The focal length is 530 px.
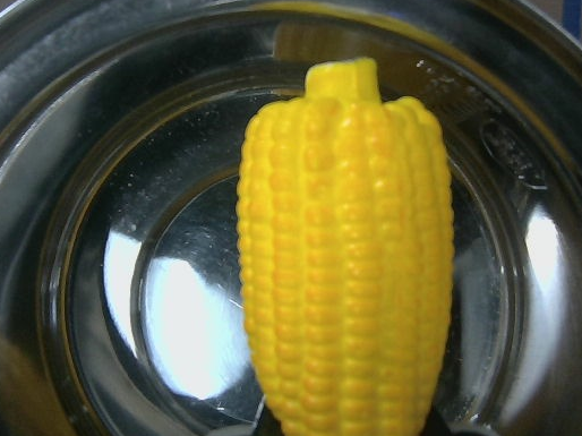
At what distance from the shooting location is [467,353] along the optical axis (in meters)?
0.219

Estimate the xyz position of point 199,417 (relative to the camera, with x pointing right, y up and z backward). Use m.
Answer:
(-0.041, -0.089, -0.237)

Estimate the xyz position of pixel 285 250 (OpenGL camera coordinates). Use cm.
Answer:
(-0.1, -0.7, -11.4)

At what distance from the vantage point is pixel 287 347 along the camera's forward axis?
116 millimetres

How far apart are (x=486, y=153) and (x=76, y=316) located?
16.2 centimetres

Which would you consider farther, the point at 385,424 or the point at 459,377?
the point at 459,377

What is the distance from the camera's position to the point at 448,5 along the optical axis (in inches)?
5.56

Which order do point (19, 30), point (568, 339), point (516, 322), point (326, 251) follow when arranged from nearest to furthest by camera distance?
1. point (326, 251)
2. point (19, 30)
3. point (568, 339)
4. point (516, 322)

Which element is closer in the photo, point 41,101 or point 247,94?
point 41,101

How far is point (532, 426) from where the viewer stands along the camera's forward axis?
6.98 inches

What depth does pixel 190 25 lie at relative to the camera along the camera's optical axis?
151 mm

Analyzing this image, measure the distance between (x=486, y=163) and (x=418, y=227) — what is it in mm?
74

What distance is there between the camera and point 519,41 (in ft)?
0.459

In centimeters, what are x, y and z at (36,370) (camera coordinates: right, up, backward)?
(-9.0, -5.4, -18.7)

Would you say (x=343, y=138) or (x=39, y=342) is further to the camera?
(x=39, y=342)

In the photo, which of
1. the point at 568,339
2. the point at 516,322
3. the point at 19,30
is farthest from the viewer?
the point at 516,322

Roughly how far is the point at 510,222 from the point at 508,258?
0.016m

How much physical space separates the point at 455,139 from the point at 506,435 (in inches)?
4.17

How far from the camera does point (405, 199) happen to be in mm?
111

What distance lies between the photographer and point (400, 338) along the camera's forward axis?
0.371 feet

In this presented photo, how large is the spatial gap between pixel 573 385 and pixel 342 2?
141 millimetres

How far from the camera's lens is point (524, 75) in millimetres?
144

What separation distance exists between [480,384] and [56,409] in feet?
0.531
